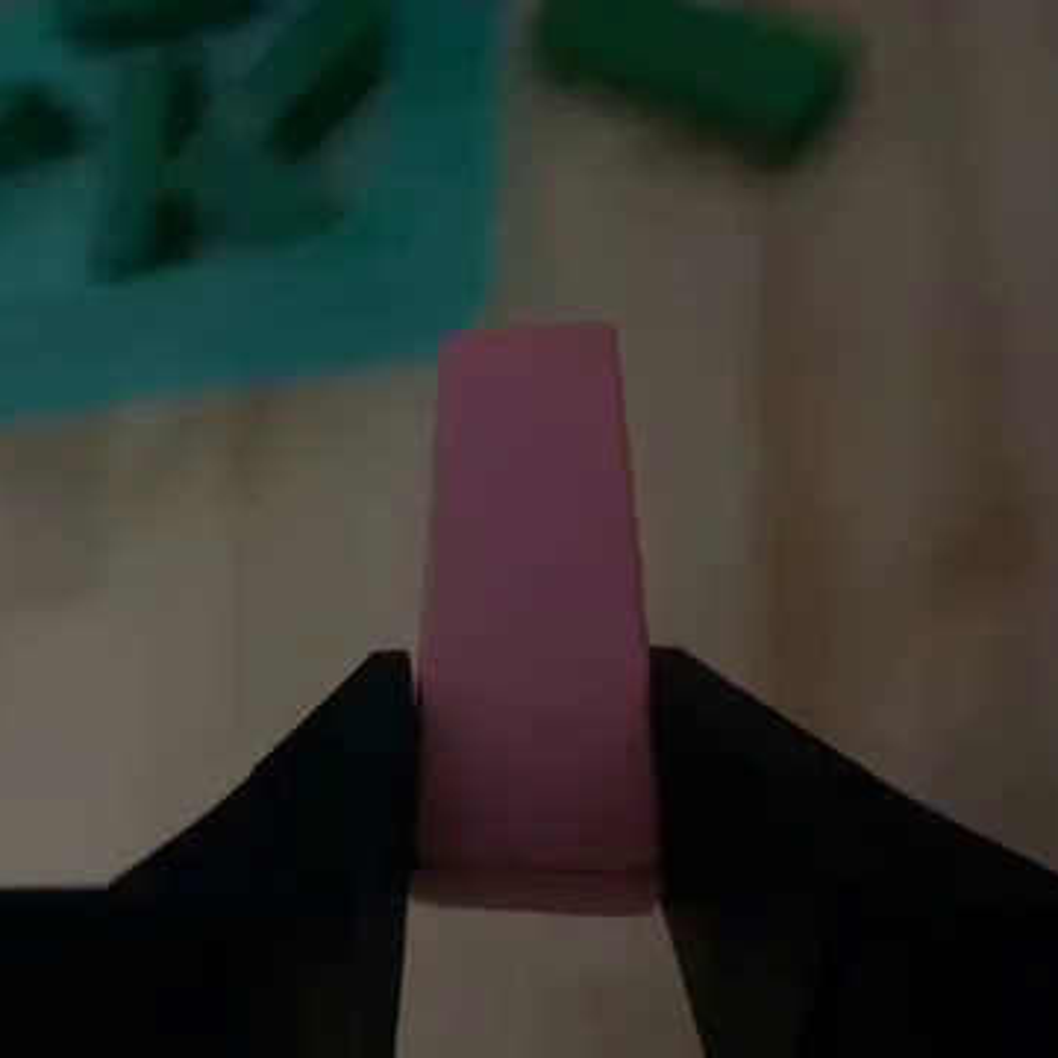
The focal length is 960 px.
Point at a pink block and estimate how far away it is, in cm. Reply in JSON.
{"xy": [524, 589], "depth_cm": 10.7}
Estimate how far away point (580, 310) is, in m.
0.234
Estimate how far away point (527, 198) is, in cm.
24.7
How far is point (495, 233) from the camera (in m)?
0.245
